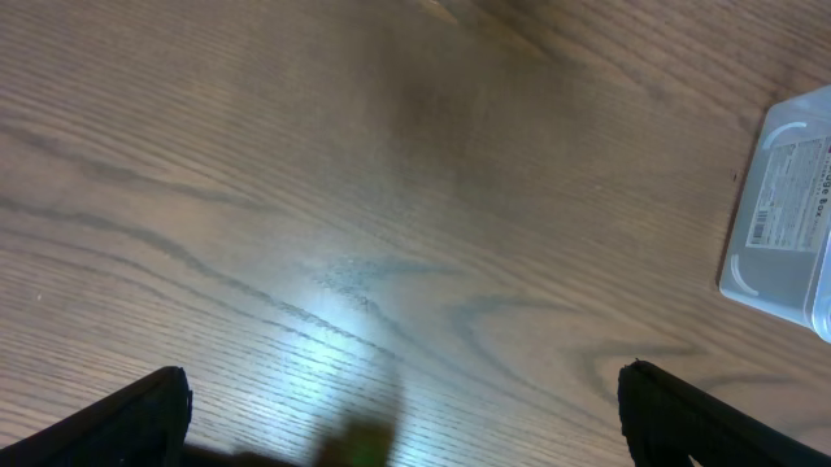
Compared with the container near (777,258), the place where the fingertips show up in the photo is lower.
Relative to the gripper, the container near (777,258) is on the right.
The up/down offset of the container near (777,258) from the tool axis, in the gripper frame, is 7 centimetres down.
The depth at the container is 28 centimetres.
